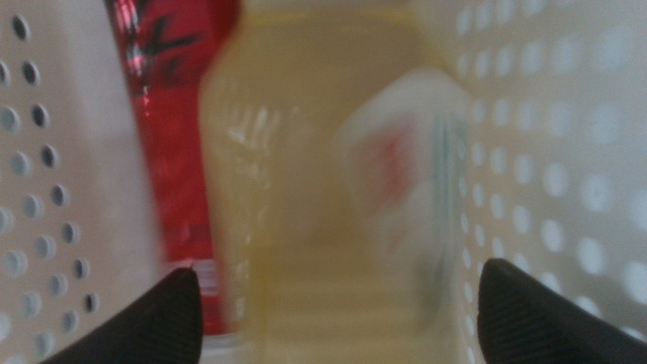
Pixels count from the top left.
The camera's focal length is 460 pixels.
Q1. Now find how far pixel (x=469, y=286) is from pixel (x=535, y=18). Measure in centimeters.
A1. 12.4 cm

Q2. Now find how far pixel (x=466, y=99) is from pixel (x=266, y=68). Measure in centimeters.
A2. 8.9 cm

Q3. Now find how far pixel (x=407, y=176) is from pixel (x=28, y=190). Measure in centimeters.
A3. 15.4 cm

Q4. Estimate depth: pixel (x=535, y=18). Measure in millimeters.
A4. 197 mm

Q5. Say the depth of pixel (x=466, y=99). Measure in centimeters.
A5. 20.3 cm

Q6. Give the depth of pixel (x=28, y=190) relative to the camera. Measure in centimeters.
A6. 17.2 cm

